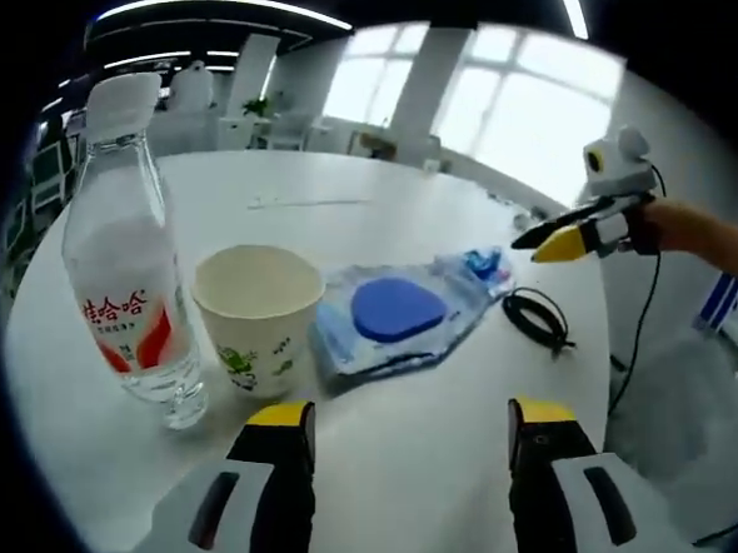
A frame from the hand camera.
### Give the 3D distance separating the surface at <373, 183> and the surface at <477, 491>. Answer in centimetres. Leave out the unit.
75

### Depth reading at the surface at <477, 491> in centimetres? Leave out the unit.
12

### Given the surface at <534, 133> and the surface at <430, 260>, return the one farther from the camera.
surface at <534, 133>

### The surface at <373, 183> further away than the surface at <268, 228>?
yes

